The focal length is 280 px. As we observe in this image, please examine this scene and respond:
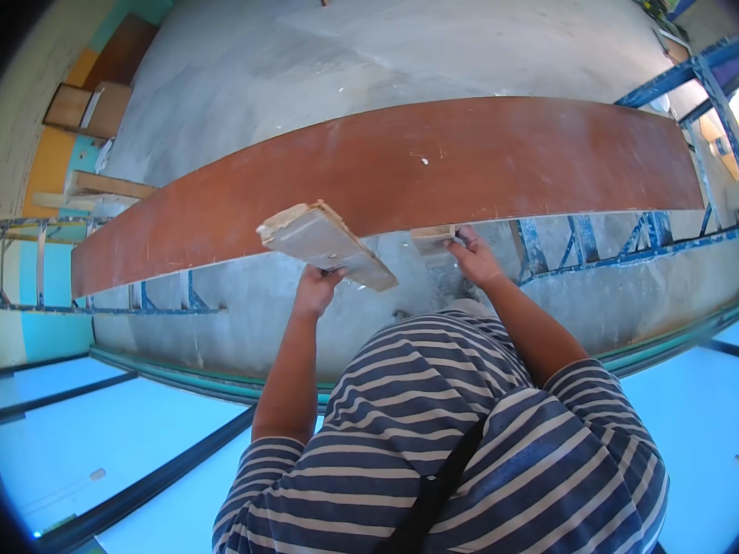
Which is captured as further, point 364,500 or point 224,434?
point 224,434

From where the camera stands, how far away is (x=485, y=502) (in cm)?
14.1

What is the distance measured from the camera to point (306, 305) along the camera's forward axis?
0.474 metres

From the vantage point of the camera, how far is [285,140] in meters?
0.522

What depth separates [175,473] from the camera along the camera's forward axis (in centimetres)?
64.0

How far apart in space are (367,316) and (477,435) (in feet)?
3.763

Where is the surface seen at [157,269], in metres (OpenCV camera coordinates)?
(-0.574, -0.020, 0.607)

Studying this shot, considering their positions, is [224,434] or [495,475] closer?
[495,475]

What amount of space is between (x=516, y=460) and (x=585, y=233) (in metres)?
0.810

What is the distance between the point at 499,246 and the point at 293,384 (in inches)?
45.95

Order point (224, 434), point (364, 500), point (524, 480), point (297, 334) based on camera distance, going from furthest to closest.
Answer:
point (224, 434), point (297, 334), point (364, 500), point (524, 480)

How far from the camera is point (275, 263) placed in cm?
145.1

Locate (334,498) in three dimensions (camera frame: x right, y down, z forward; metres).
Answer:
(-0.031, 0.178, 0.175)

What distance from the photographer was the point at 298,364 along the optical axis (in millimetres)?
446

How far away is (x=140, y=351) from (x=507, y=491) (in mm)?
2530

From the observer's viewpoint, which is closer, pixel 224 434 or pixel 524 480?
pixel 524 480

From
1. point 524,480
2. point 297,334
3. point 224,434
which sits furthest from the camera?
point 224,434

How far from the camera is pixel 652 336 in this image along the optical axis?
108.9cm

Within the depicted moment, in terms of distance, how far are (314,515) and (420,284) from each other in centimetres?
120.9

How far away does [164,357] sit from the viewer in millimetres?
1667

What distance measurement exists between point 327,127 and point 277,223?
324 mm

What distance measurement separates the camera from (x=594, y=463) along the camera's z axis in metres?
0.130

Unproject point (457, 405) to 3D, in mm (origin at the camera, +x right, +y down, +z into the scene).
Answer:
(87, 130, 254)
